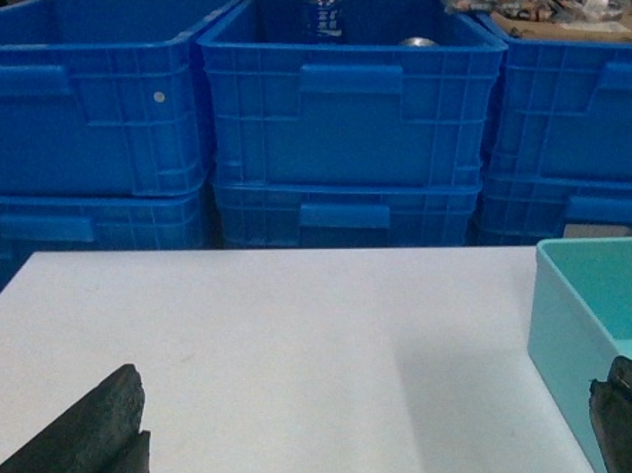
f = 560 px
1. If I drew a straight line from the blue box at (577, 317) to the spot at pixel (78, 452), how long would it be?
Just about 0.348 m.
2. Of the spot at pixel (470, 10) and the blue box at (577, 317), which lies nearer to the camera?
The closer one is the blue box at (577, 317).
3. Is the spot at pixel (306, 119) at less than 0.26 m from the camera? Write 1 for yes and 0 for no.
0
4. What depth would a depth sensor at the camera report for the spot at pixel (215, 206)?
The camera is 0.674 m from the spot at pixel (215, 206).
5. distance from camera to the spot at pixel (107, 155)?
Depth: 0.572 m.
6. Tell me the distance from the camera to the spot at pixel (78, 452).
The spot at pixel (78, 452) sits about 0.078 m away.
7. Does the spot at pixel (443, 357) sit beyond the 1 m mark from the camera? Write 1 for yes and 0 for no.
0
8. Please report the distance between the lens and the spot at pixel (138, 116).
Roughly 0.552 m from the viewpoint.
